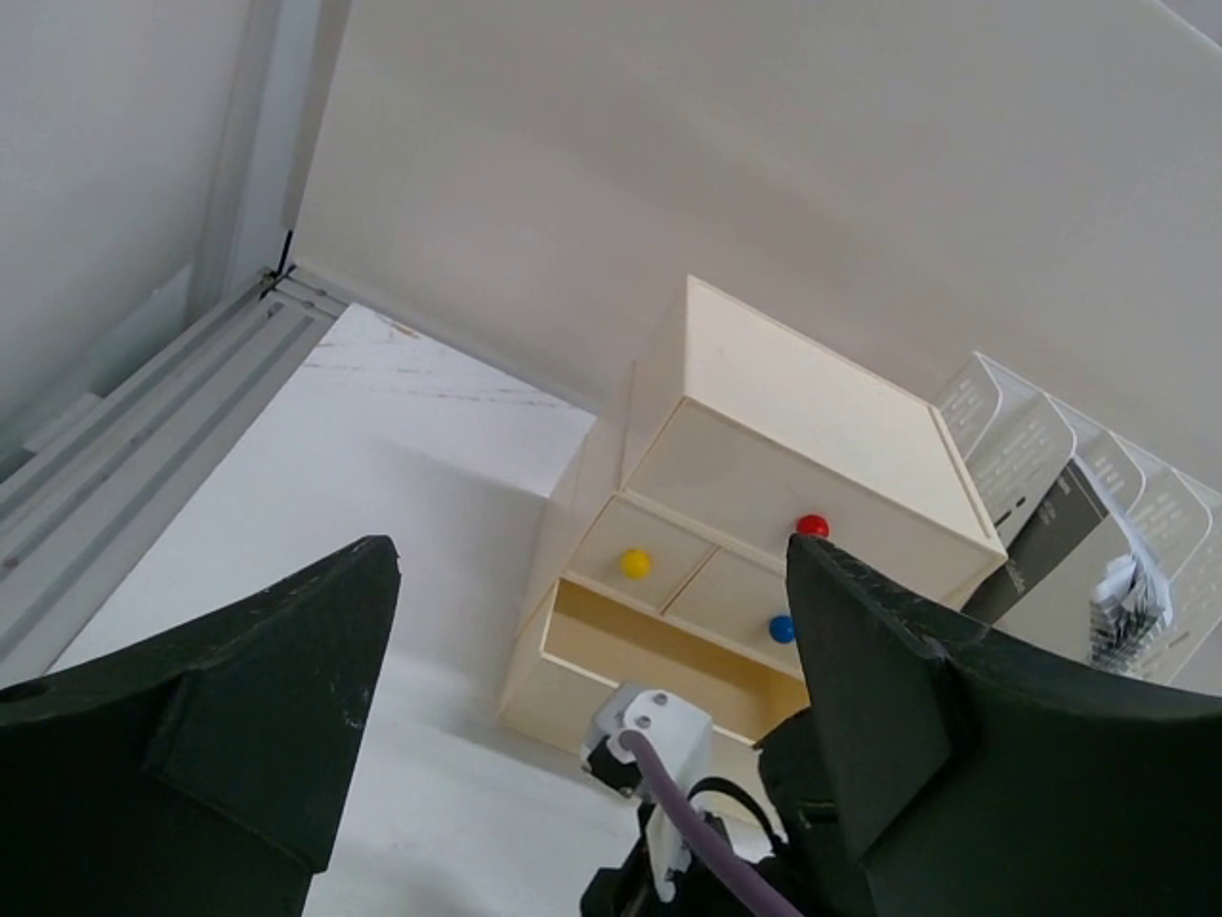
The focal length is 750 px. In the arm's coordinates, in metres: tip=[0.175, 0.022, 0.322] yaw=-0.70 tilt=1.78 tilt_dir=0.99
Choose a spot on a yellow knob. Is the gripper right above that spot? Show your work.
Yellow knob: at (634, 562)
Going straight down, the gripper lands: below the image
Offset right in the image ≈ 0.119 m
Offset up in the image ≈ 0.228 m
Image right, in the arm's axes = (cos(yaw), sin(yaw)) = (cos(-0.70), sin(-0.70)) = (0.765, -0.644)
Image up, in the arm's axes = (-sin(yaw), cos(yaw)) = (0.644, 0.765)
Move = offset right × image right + offset up × image up = 0.119 × (0.765, -0.644) + 0.228 × (0.644, 0.765) = (0.238, 0.098) m
New position = tip + move = (0.175, 0.022) + (0.238, 0.098) = (0.413, 0.120) m
Distance to move = √(0.238² + 0.098²) = 0.257 m
Lined up (within 0.02 m)? 0.257 ≥ 0.02, so no
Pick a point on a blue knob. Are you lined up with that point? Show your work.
Blue knob: at (778, 635)
Going straight down, the gripper lands: below the image
Offset right in the image ≈ 0.229 m
Offset up in the image ≈ 0.218 m
Image right, in the arm's axes = (cos(yaw), sin(yaw)) = (cos(-0.70), sin(-0.70)) = (0.765, -0.644)
Image up, in the arm's axes = (-sin(yaw), cos(yaw)) = (0.644, 0.765)
Move = offset right × image right + offset up × image up = 0.229 × (0.765, -0.644) + 0.218 × (0.644, 0.765) = (0.316, 0.019) m
New position = tip + move = (0.175, 0.022) + (0.316, 0.019) = (0.491, 0.041) m
Distance to move = √(0.316² + 0.019²) = 0.317 m
Lined up (within 0.02 m)? 0.317 ≥ 0.02, so no
